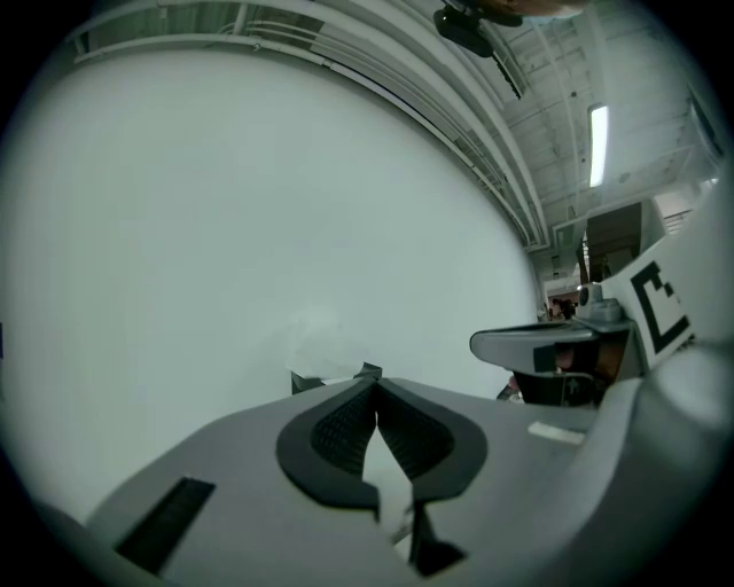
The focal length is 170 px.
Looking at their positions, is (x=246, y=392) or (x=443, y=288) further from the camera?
(x=443, y=288)

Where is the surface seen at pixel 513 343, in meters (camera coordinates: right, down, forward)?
(0.104, 0.036, 0.101)

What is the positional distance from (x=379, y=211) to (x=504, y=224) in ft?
7.226

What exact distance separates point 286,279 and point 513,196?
2.563 metres

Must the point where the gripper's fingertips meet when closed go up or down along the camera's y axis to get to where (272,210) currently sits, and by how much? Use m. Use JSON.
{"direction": "up", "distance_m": 0.252}

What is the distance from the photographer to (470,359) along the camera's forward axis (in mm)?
752

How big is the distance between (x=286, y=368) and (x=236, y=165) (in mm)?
512

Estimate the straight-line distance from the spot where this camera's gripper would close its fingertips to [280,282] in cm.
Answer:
32.3

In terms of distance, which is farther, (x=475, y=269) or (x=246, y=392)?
(x=475, y=269)

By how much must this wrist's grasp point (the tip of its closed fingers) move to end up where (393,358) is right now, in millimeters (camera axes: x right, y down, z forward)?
(66, 139, 378)

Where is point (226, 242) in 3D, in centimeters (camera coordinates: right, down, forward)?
(-30.0, -10.7, 29.8)

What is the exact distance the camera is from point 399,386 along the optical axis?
0.090 meters

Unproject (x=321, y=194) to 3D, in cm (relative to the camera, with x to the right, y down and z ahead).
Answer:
(-13.3, -28.1, 44.4)

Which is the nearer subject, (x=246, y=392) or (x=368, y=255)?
(x=246, y=392)

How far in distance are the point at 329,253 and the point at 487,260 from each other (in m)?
1.194

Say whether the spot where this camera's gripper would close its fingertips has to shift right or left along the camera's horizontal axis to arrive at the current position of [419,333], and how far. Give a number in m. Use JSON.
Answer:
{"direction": "right", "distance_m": 0.164}

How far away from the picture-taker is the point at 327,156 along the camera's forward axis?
47.7 centimetres

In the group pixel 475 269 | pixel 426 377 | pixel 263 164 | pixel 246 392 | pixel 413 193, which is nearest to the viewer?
pixel 246 392

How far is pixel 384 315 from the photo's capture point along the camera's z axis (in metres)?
0.495

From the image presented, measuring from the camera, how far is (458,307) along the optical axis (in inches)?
29.25

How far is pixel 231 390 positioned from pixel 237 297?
0.609 feet

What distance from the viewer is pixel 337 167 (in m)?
0.492

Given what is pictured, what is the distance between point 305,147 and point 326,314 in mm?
528

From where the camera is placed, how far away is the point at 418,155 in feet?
2.730

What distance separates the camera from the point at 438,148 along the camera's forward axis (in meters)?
1.069

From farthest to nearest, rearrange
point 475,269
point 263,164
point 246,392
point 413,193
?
point 475,269
point 413,193
point 263,164
point 246,392

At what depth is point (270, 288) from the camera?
0.338 meters
